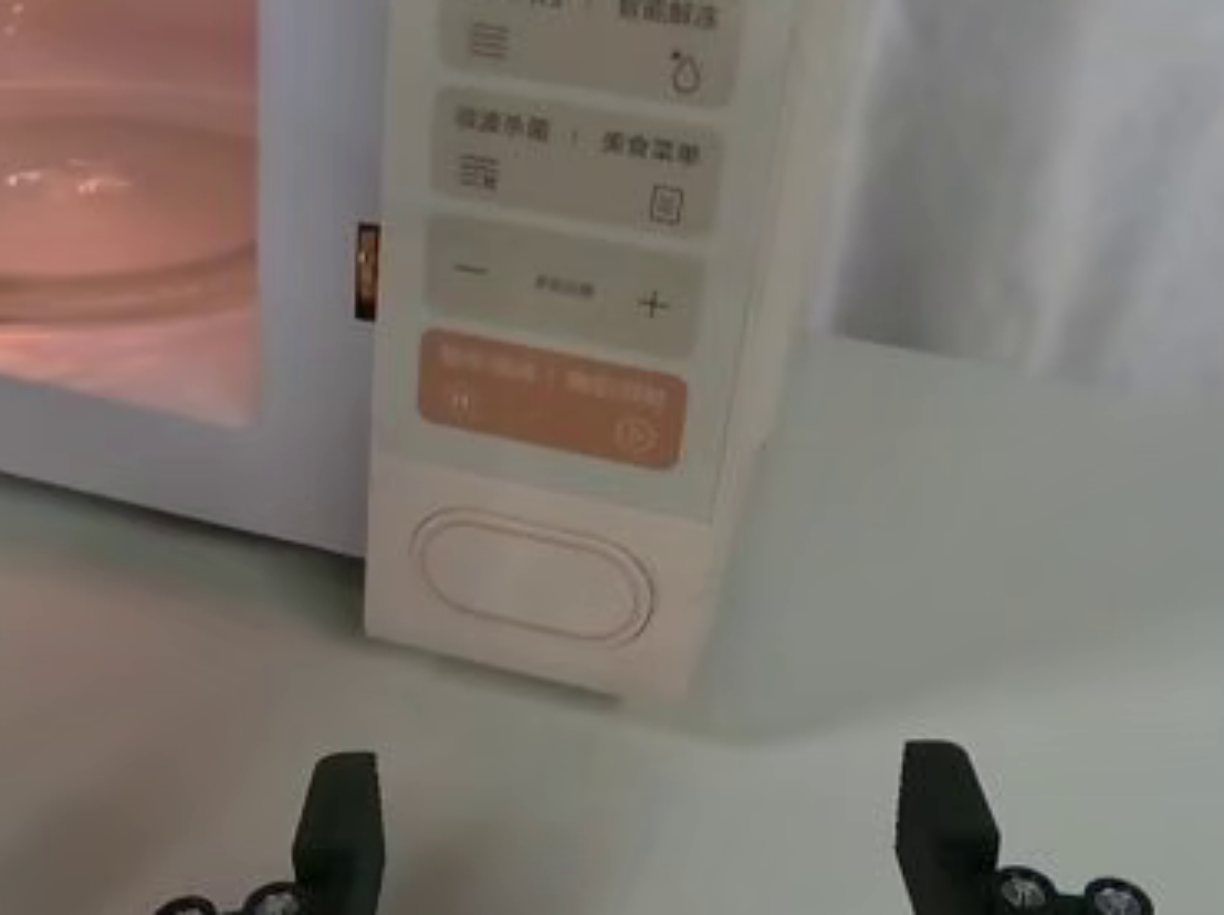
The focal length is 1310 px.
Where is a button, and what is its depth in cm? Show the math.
Pixel: (535, 571)
Endpoints: (411, 548), (653, 607)
Size in the image = √((653 - 411)² + (607 - 548)²) = 249 px
Actual size ≈ 5.8 cm
Depth = focal length × actual size / size in the image = 1310 × 5.8 / 249 = 30.5 cm
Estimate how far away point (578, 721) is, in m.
0.325
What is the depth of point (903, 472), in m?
0.455
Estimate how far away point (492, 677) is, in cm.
33.5
